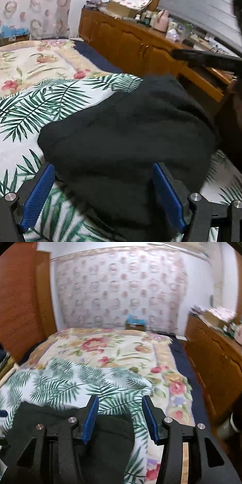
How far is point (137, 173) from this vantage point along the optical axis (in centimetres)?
13.1

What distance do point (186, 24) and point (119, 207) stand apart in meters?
1.665

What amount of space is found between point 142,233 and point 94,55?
114.8 cm

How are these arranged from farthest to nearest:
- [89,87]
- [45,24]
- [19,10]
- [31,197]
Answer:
[45,24], [19,10], [89,87], [31,197]

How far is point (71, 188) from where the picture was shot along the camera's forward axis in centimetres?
13.1

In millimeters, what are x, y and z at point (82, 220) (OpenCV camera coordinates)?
(-35, 98, 133)

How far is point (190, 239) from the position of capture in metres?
0.047

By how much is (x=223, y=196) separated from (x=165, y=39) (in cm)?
129.7

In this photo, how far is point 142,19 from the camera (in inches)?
59.23

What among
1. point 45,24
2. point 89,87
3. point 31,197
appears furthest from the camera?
point 45,24

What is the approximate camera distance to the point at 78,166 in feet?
0.434

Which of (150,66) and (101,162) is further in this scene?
(150,66)

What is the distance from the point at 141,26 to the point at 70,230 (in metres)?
1.651

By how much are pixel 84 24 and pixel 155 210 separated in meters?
2.191

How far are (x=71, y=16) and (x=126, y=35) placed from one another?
0.869 m

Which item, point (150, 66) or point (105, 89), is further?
point (150, 66)

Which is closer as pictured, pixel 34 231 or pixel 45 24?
pixel 34 231

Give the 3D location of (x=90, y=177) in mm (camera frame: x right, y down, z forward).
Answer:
(-26, 50, 131)

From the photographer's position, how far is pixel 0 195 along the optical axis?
0.119 meters

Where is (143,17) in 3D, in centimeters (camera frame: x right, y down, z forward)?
(28.0, -114.0, 149.7)

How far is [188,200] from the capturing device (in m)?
0.073

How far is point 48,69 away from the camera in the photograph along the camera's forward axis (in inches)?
31.21

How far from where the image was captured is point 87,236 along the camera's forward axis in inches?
4.81
